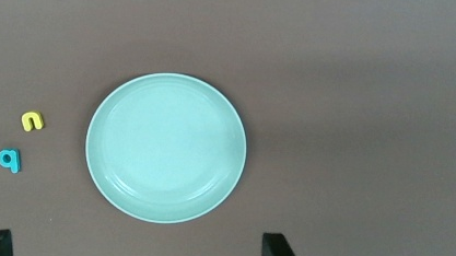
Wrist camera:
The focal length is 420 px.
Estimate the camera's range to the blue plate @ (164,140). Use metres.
0.544 metres
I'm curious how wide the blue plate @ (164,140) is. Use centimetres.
19.7 centimetres
